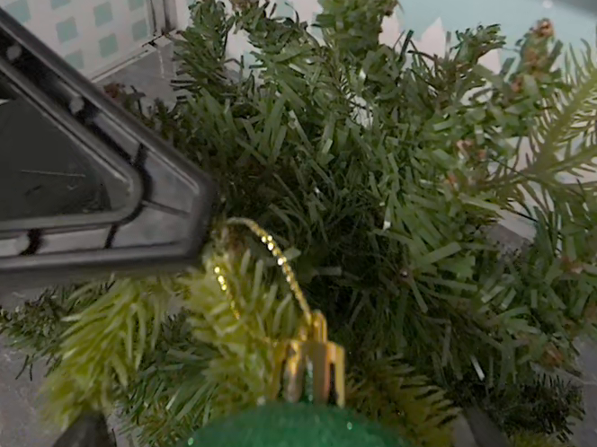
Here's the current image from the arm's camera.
| point [527, 68] depth value | 0.13m |
| point [119, 422] depth from viewpoint | 0.15m |
| 3D distance between point [119, 422] and point [362, 142] | 0.09m |
| foreground pick, point [83, 238] vs point [521, 363] | point [83, 238] |
